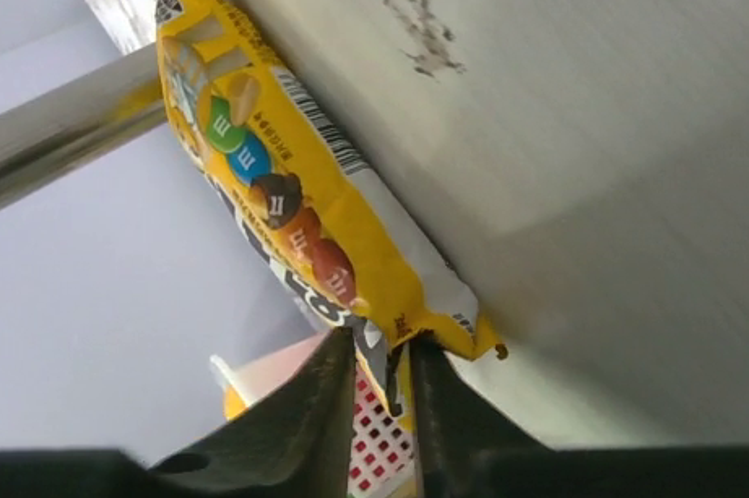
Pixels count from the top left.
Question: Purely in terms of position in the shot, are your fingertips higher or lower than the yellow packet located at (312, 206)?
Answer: lower

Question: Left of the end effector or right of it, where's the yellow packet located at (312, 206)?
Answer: left

